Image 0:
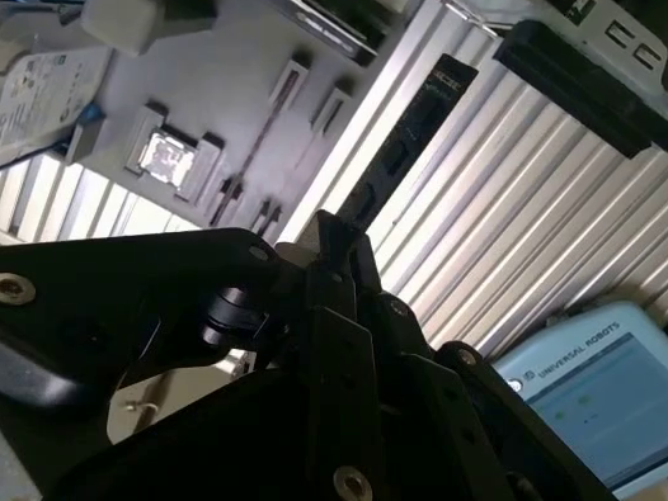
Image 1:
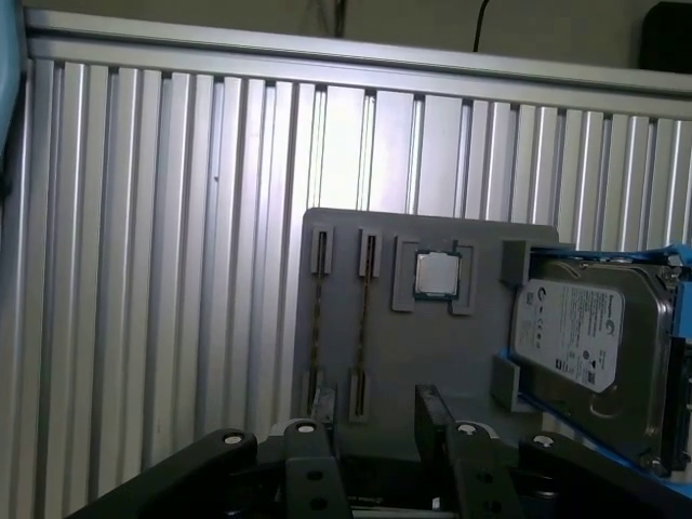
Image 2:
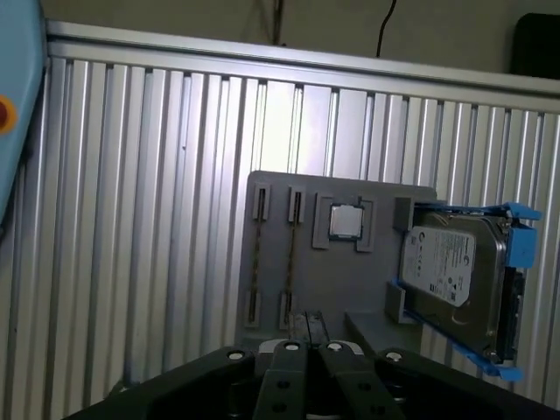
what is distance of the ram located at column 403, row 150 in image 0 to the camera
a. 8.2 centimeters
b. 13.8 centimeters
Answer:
b.
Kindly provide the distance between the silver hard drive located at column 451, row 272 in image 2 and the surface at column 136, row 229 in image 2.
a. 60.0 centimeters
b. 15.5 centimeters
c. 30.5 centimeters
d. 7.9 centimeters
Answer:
c.
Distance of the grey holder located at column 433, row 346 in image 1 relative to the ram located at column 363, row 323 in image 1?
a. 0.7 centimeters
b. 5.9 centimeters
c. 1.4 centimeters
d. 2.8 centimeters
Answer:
b.
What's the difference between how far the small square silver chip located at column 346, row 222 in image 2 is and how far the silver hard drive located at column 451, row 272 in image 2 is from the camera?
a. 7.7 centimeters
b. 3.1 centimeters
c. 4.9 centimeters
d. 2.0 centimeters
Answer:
a.
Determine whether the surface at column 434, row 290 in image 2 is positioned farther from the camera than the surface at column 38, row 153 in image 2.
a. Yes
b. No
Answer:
b.
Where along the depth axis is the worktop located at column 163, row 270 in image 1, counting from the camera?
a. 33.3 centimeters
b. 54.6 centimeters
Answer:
a.
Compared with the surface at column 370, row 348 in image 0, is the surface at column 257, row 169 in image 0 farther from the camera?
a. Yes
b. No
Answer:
a.
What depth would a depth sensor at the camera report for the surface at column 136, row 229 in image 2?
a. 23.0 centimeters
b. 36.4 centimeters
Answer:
b.
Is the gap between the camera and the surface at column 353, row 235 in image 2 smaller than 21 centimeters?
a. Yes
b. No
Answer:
b.
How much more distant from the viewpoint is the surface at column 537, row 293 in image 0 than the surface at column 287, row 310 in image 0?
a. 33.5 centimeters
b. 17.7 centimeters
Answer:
a.
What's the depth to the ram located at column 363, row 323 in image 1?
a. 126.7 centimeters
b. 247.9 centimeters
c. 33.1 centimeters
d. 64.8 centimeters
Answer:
c.
